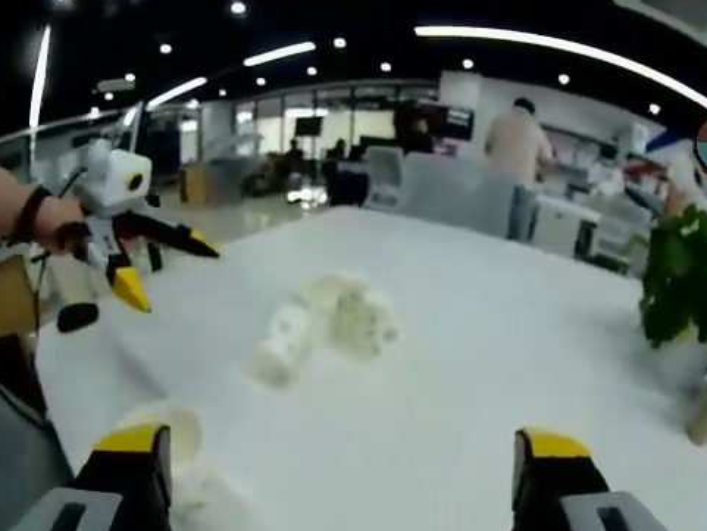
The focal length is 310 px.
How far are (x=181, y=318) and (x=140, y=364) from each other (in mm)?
126

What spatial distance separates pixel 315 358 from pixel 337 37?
4649 millimetres

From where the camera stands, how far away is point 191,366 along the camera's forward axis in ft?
1.18

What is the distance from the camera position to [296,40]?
3778mm

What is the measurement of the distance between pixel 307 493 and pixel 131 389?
0.868ft

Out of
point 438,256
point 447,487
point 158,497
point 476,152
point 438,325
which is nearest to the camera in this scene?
point 158,497

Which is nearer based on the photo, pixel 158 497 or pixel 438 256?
pixel 158 497

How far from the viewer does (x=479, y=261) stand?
0.80m

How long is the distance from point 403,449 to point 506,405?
0.488ft

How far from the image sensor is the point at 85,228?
0.774 ft

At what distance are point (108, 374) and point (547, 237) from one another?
3.01m

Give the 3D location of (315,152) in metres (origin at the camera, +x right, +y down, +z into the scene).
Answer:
(-0.656, -2.027, 5.289)

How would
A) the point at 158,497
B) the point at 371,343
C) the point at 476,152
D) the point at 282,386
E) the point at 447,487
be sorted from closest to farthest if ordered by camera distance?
the point at 158,497 → the point at 447,487 → the point at 282,386 → the point at 371,343 → the point at 476,152

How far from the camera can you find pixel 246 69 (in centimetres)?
470.1

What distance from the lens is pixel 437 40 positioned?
3600mm

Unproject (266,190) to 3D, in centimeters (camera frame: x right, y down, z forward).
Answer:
(-154.1, -137.3, 537.7)

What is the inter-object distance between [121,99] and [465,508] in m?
6.63

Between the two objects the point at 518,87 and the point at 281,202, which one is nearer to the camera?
the point at 518,87

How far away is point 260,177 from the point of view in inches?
208.74

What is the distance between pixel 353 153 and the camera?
4957 millimetres

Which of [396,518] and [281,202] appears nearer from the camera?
[396,518]

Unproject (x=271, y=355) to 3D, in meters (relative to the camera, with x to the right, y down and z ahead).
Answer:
(-0.092, 0.100, 0.332)

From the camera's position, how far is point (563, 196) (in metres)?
3.84
